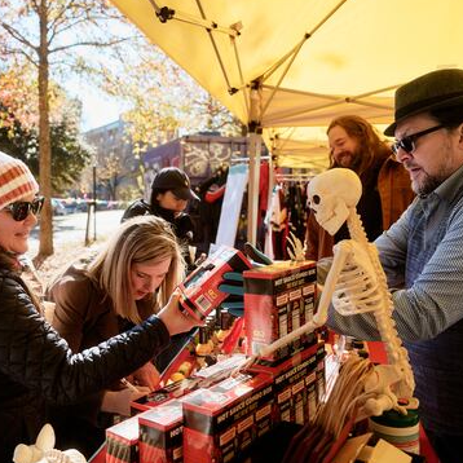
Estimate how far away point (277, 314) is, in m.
1.130
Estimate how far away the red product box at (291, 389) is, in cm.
116.1
